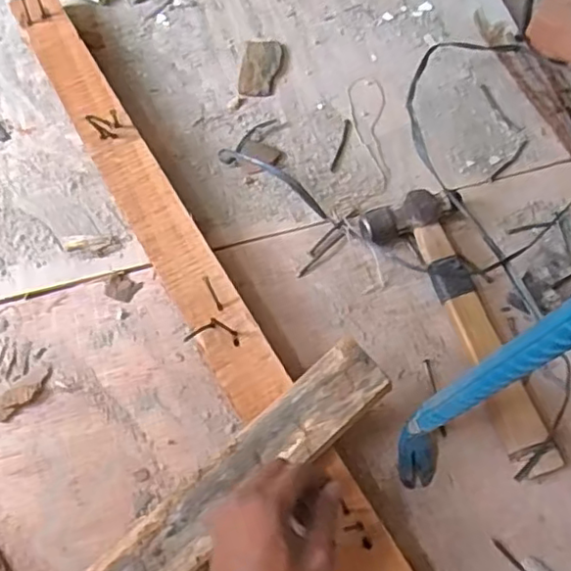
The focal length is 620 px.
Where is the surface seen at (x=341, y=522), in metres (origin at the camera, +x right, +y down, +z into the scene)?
(0.046, 0.196, 0.510)

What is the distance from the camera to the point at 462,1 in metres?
0.790

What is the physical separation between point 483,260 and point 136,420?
38.6 centimetres

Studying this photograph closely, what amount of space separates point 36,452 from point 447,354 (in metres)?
0.401

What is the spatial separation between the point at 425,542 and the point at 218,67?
1.911 feet

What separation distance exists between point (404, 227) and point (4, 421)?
435 mm

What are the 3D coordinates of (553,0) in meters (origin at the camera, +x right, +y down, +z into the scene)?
(0.321, -0.341, 0.741)

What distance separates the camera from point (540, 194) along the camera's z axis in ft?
2.231

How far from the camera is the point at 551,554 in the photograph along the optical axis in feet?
1.750

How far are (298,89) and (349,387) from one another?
40.1 cm

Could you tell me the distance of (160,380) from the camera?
60.4cm

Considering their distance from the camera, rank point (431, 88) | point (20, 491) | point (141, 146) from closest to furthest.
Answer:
point (20, 491) → point (141, 146) → point (431, 88)

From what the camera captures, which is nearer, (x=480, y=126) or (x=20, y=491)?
(x=20, y=491)

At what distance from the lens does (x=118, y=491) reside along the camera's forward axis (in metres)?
0.558

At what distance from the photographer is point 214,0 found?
81.7cm

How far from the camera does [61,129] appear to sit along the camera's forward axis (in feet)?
2.396

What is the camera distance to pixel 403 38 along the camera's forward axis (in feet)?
2.547

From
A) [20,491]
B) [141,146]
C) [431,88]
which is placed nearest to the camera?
[20,491]

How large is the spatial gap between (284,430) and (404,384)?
0.145 m

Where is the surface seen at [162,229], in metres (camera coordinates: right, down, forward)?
(-0.125, -0.057, 0.629)

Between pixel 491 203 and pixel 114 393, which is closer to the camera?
pixel 114 393

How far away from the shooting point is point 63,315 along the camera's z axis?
24.95 inches

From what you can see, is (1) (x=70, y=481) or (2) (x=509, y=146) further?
(2) (x=509, y=146)
